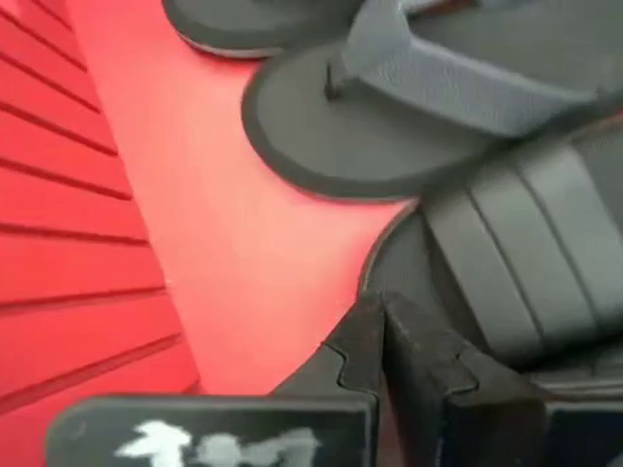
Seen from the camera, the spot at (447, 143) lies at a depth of 0.235 m.
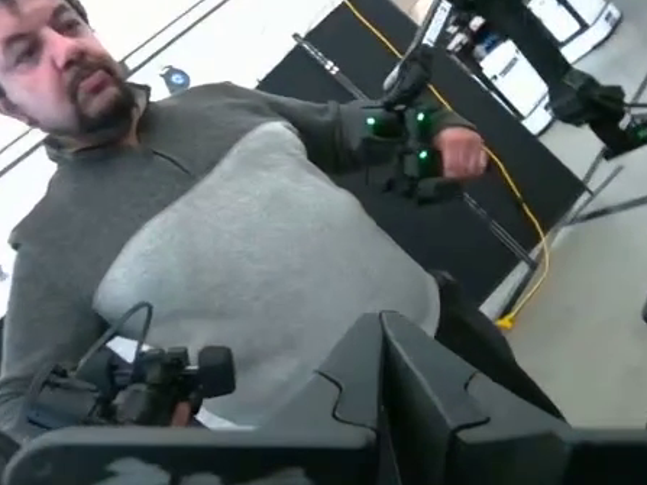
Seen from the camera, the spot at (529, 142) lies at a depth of 2.596 m.
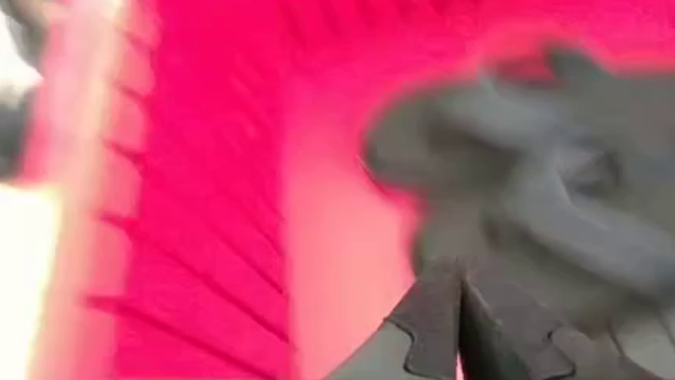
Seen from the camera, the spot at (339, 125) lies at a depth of 0.435 m.
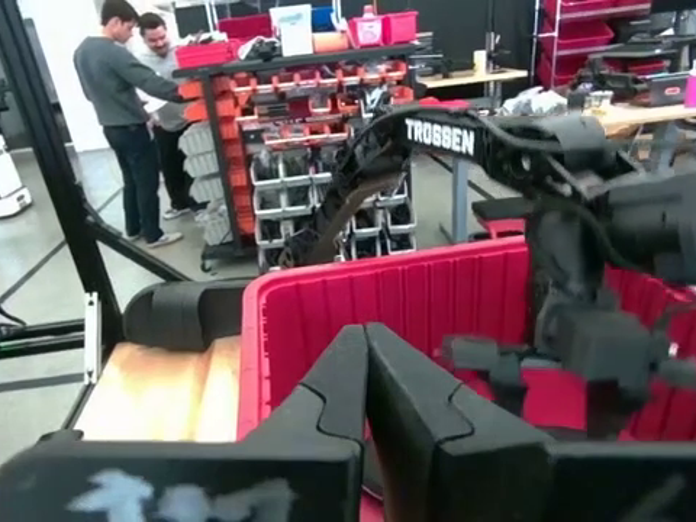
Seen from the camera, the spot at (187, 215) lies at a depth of 3.551 m.
